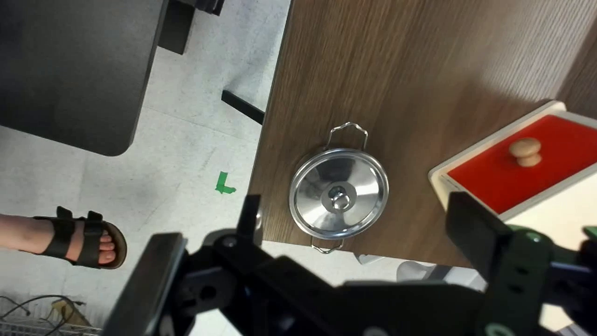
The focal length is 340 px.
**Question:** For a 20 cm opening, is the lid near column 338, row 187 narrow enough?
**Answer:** yes

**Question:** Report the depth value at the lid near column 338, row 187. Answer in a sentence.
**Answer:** From the viewpoint of this photo, the lid near column 338, row 187 is 31.9 cm away.

